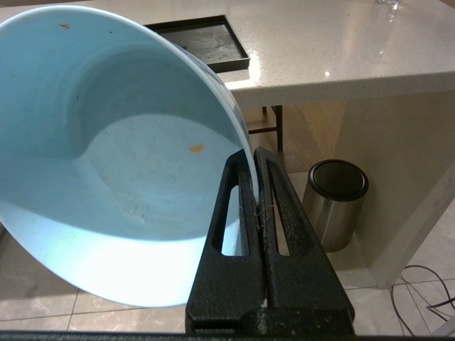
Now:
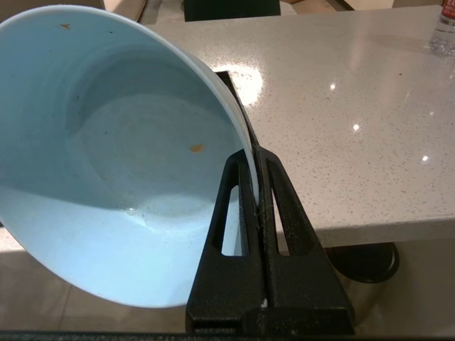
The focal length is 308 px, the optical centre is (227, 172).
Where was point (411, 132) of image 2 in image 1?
[352, 48]
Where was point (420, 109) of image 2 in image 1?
[362, 36]
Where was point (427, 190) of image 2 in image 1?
[356, 73]
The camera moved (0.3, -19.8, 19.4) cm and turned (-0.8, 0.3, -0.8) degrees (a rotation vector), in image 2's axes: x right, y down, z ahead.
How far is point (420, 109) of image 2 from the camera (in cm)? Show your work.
In image 1: (362, 36)
Lens distortion: small
Corrected for the turn = (362, 36) rotated by (0.8, -0.3, 0.8) degrees = (363, 33)
Parallax in y = 33 − 109 = -76 px
Pixels from centre = 33 − 172 = -139 px
Depth = (focal length × move down − pixels from centre × move ahead) / parallax = (308 × (-19.8) − (-139) × 19.4) / (-76) = (-6098.4 − (-2696.6)) / (-76) = -3401.8 / (-76) = 44.8 cm
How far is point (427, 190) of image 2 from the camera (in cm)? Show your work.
In image 1: (356, 73)
Lens distortion: small
Corrected for the turn = (356, 73) rotated by (0.8, -0.3, 0.8) degrees = (356, 70)
Parallax in y = 70 − 190 = -120 px
Pixels from centre = 70 − 172 = -102 px
Depth = (focal length × move down − pixels from centre × move ahead) / parallax = (308 × (-19.8) − (-102) × 19.4) / (-120) = (-6098.4 − (-1978.8)) / (-120) = -4119.6 / (-120) = 34.3 cm
